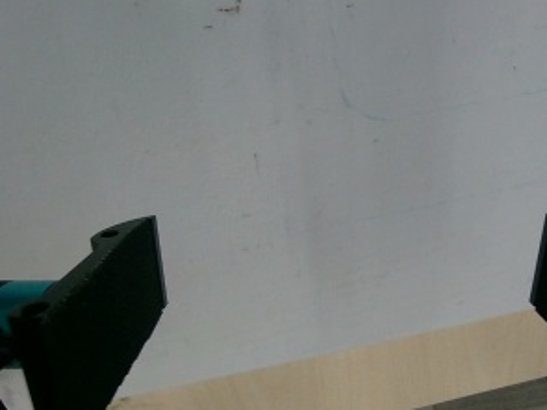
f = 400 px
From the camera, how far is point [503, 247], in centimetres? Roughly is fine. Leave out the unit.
32
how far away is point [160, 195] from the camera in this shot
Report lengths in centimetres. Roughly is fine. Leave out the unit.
28
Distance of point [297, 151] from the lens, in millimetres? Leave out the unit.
280
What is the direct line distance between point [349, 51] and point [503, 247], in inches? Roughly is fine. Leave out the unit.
8
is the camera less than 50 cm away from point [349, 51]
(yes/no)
Yes
